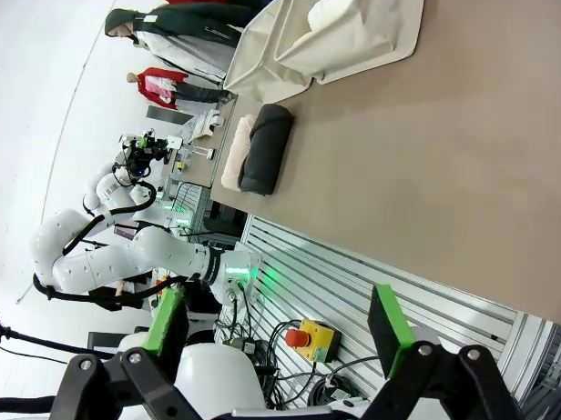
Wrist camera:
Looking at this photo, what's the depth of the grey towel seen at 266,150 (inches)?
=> About 28.4 in from the camera.
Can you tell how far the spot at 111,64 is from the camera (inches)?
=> Somewhere near 143.5 in.
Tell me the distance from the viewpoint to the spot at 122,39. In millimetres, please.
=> I'd estimate 3672 mm.
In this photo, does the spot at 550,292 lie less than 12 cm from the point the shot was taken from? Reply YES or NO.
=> NO
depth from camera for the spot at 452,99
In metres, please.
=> Around 0.372 m.
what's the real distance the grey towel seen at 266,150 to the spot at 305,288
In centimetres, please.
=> Roughly 35.0 cm.
